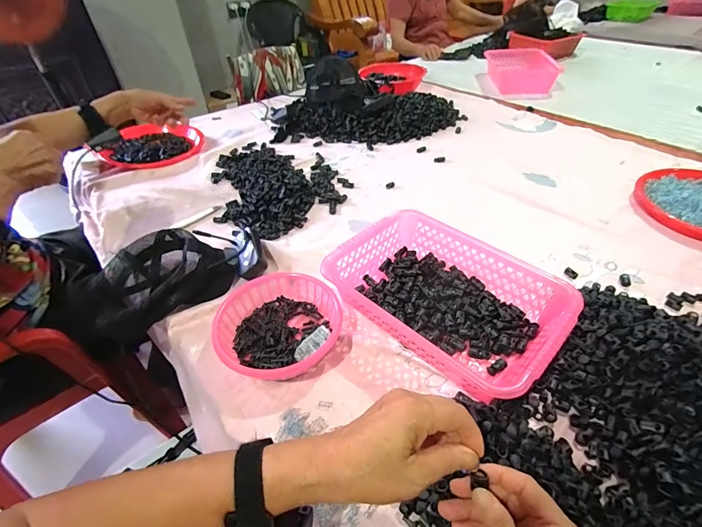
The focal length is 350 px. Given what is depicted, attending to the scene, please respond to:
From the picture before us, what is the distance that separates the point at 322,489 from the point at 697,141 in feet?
4.17

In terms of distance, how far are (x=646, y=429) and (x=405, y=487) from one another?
30.4 cm

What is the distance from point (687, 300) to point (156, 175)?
110.2 cm

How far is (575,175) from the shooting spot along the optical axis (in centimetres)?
82.0

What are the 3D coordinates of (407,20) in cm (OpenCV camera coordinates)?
(28.6, -122.0, 177.0)

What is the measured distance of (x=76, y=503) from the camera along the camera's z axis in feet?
0.82

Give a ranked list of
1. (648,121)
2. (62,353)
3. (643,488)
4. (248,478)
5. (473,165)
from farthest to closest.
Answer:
(648,121) → (473,165) → (62,353) → (643,488) → (248,478)

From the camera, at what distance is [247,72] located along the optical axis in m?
1.49

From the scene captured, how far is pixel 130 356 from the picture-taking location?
0.75 m

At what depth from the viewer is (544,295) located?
49.4 cm

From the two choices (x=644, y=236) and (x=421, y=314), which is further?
(x=644, y=236)

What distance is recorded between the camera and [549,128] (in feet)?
3.31

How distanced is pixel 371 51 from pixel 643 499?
251.5cm

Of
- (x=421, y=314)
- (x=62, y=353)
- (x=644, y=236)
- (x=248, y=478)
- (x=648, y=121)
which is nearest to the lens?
(x=248, y=478)

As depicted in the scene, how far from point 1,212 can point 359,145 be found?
29.29 inches

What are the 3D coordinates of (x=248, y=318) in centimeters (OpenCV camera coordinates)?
(-15.4, 8.3, 52.8)

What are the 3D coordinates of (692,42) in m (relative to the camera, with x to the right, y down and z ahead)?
(1.647, -1.066, 1.704)

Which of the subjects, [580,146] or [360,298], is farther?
[580,146]

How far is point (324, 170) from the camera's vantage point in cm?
87.2

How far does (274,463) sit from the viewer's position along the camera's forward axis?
26.2 centimetres

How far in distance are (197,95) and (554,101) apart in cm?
192.9

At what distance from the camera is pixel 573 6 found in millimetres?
1836

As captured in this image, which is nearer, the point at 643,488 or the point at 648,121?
the point at 643,488
